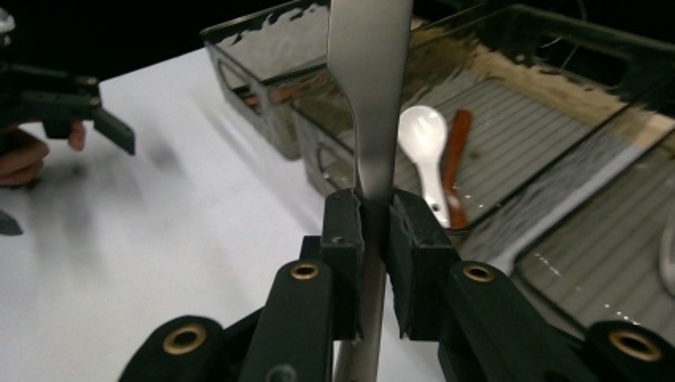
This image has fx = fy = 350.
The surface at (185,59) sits 19 inches from the camera.
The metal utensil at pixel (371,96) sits 3 inches from the camera.
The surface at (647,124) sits 11 inches from the camera.
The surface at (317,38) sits 17 inches from the camera.
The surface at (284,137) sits 12 inches from the camera.
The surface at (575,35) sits 12 inches from the camera.
